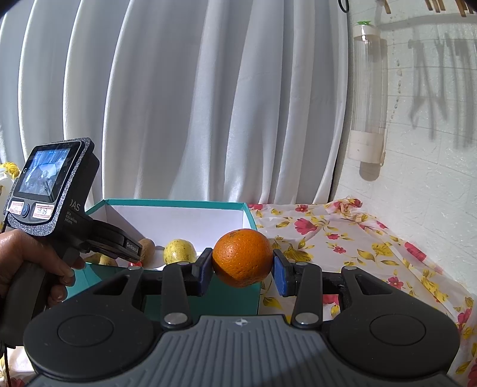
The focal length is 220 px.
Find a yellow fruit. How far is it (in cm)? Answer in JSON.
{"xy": [178, 250], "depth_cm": 33.6}
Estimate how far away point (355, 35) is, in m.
0.42
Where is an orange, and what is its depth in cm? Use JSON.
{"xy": [242, 255], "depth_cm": 11.1}
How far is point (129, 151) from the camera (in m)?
0.51
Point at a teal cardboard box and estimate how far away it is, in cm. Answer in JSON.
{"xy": [159, 221], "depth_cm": 40.4}
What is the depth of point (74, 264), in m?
0.16
